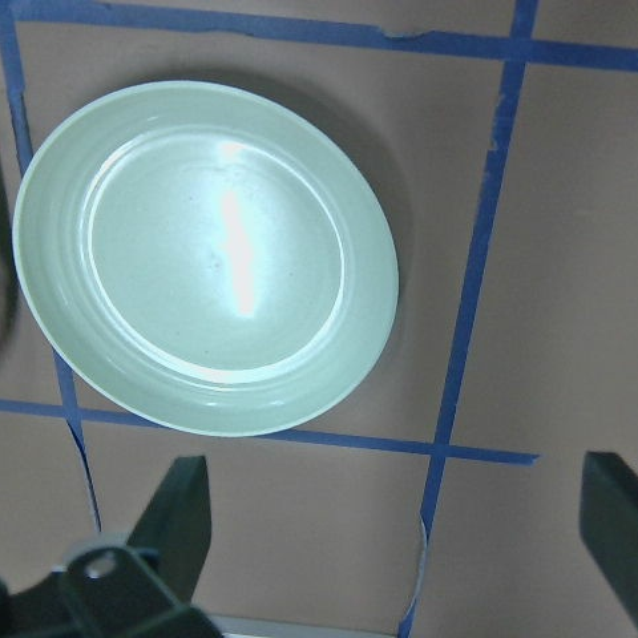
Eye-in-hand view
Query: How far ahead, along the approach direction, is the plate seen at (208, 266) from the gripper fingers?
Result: Roughly 182 mm ahead of the tips.
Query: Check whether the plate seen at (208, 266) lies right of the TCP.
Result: no
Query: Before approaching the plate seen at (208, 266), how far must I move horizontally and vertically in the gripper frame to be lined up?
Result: It's 92 mm left and 29 mm up in the gripper's frame.
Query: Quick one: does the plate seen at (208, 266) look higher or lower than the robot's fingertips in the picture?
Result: In the picture, the plate seen at (208, 266) appears higher than the robot's fingertips.
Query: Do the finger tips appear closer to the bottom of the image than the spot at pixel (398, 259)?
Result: Yes.
